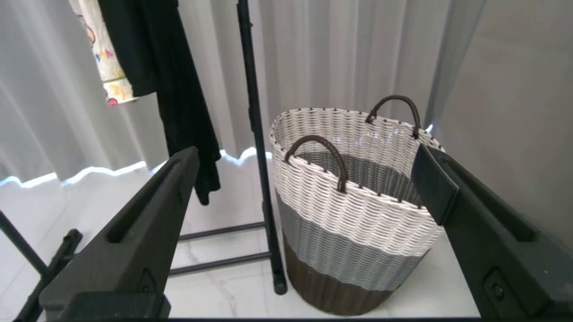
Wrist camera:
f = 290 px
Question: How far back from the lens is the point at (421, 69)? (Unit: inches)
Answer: 57 inches

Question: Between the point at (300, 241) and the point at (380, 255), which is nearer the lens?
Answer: the point at (380, 255)

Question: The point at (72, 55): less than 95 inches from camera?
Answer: yep

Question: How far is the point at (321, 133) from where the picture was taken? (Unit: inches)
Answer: 36 inches

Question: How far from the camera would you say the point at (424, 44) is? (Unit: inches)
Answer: 54 inches

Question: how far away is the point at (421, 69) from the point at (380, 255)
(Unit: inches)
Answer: 46 inches

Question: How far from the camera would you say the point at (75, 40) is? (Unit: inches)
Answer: 44 inches

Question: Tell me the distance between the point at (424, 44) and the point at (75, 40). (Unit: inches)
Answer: 60 inches

